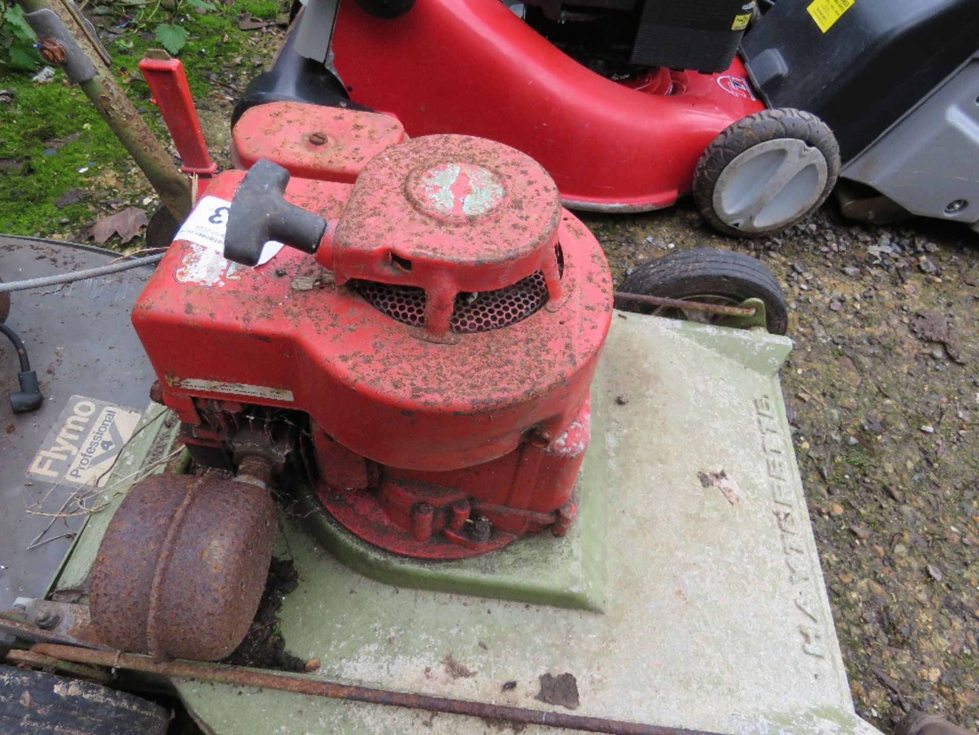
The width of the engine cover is 271 mm.
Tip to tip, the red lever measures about 101 mm.
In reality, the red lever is 25 mm wide.
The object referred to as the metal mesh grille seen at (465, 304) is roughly 126 mm long.
